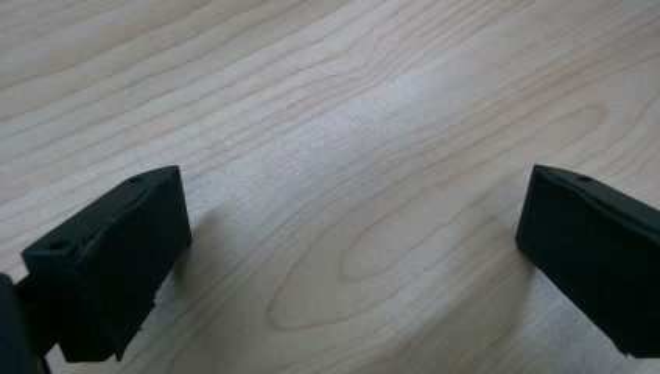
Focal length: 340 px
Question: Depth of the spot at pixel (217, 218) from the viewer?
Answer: 9.8 cm

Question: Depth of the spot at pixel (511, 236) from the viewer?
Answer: 9.6 cm

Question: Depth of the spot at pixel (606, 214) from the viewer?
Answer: 6.3 cm

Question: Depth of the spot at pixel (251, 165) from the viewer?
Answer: 10.4 cm

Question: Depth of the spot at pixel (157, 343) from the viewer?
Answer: 8.5 cm

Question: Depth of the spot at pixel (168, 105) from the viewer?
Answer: 11.2 cm

